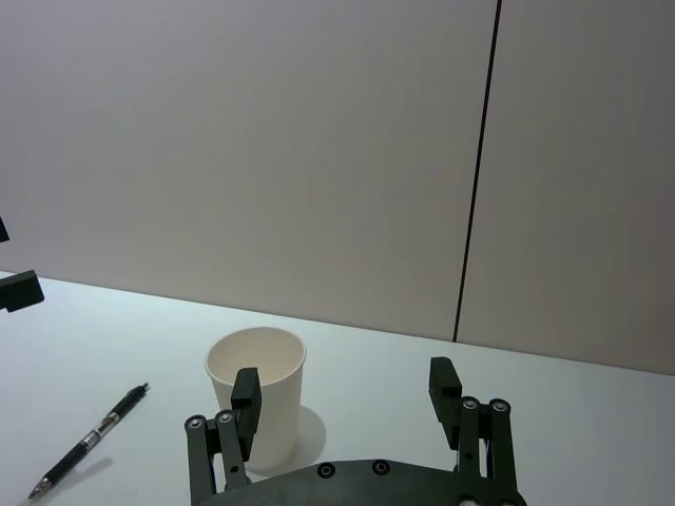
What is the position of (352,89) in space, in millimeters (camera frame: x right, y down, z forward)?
(22, -191, 479)

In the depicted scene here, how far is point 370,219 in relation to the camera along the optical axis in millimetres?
540

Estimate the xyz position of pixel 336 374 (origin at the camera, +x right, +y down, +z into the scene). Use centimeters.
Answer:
(0.4, 15.1, 51.7)

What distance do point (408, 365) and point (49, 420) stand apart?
41.9 cm

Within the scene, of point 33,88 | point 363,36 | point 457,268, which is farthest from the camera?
point 33,88

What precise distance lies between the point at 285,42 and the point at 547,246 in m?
0.390

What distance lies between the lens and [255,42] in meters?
0.487

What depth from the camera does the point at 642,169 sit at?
431mm

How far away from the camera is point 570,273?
49.7cm

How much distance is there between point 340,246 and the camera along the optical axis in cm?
56.7

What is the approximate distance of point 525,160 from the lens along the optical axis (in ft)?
1.508

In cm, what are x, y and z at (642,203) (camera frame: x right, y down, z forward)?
(33.3, -5.4, 44.4)

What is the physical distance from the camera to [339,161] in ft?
1.704

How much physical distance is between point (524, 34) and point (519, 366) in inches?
15.20

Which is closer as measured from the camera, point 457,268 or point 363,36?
point 363,36

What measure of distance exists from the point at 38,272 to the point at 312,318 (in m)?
0.524

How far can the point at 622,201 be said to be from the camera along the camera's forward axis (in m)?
0.449

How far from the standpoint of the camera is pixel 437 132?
0.474 meters

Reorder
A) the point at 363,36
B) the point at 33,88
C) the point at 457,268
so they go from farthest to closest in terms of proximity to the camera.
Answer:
the point at 33,88
the point at 457,268
the point at 363,36

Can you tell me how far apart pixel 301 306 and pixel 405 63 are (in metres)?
0.359

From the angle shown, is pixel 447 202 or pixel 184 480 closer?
pixel 184 480

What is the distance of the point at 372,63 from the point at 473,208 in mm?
205

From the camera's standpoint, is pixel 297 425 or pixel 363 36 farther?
pixel 363 36
